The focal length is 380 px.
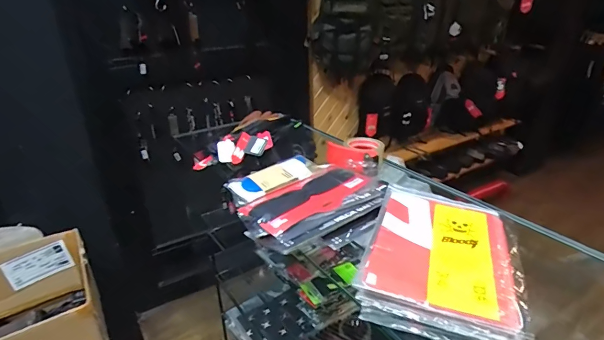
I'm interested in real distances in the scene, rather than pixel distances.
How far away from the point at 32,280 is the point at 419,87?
2.104 m

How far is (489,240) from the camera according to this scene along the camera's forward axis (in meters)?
0.607

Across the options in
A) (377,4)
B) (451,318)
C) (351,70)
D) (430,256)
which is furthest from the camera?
(351,70)

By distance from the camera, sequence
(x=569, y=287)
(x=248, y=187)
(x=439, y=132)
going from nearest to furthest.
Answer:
(x=248, y=187) < (x=569, y=287) < (x=439, y=132)

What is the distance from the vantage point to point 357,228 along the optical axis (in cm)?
69.5

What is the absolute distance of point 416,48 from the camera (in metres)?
2.121

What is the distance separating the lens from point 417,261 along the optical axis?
0.562 meters

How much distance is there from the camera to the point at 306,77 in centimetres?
193.2

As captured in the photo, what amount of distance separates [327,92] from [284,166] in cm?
130.3

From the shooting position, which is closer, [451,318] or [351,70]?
[451,318]

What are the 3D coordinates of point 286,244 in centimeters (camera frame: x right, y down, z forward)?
(-2.5, 12.5, 64.0)

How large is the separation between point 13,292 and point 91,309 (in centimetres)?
58.0

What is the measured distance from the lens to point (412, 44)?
2.091m

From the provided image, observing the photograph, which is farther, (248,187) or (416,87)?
(416,87)

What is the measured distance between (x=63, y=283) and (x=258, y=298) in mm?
791

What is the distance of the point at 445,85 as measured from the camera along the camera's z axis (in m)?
2.348

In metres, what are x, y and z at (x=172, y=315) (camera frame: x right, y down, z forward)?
(-0.686, 0.769, 2.025)

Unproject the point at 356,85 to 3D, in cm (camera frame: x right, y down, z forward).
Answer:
(29.8, -45.7, 208.7)

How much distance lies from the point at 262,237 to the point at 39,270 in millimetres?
1229

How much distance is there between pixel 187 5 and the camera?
5.040ft

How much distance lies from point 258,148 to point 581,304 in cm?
211.9

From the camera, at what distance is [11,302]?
145.5 centimetres

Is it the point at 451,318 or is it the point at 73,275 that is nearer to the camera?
the point at 451,318
